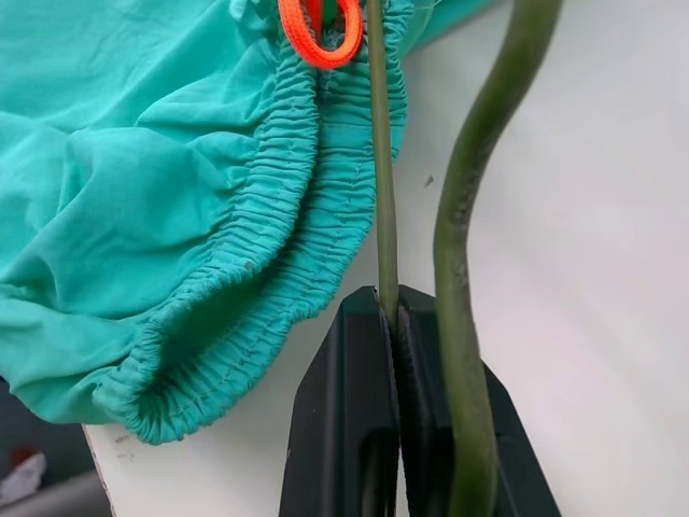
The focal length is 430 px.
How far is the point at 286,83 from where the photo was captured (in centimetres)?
10.4

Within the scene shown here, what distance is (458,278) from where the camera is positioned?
0.06 m

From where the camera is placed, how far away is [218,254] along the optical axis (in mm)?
92

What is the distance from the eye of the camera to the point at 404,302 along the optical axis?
0.255 feet

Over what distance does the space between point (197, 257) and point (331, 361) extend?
0.180ft

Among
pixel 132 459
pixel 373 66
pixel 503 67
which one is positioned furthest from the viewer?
pixel 132 459

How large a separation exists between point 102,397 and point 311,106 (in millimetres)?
79

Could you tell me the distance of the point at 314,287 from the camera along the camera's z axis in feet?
0.33

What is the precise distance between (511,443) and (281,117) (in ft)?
0.28

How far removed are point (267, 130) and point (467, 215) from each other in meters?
0.07

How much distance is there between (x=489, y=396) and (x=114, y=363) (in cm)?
8.1

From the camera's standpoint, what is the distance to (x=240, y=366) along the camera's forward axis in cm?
9.1

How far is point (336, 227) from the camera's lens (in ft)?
0.34

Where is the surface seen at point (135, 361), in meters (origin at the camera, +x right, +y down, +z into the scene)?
(-0.040, 0.021, 0.083)

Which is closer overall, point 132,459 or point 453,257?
point 453,257

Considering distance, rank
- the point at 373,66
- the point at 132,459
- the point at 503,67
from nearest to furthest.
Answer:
1. the point at 503,67
2. the point at 373,66
3. the point at 132,459

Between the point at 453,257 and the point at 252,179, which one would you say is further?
the point at 252,179

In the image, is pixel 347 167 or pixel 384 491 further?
pixel 347 167

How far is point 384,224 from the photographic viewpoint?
0.09 m

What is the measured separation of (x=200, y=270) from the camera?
0.09 metres

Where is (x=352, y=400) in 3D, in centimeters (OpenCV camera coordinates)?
(0.2, 2.1, 6.1)

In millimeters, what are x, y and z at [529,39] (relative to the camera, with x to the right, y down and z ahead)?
(26, -30, 57)

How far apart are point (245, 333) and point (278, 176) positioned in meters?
0.04
